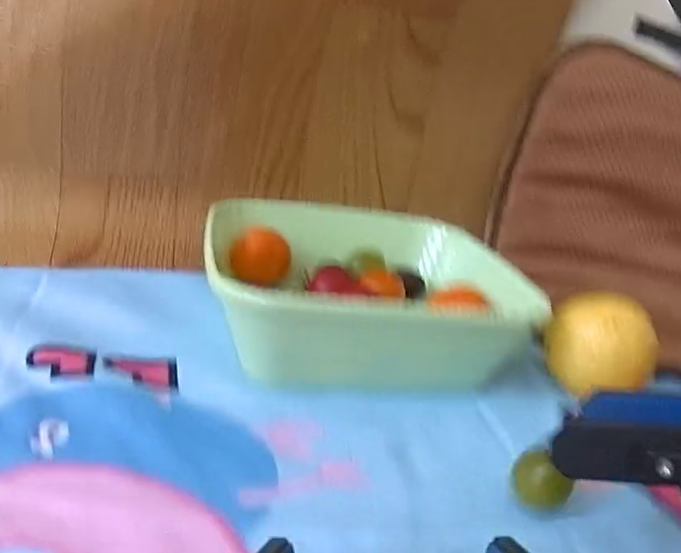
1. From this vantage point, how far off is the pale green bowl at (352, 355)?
0.28 m
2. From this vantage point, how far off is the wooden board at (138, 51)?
0.39 m
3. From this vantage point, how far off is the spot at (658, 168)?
0.49 m
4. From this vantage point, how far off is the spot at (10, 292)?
0.34 m
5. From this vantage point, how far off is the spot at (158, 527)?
0.19 m
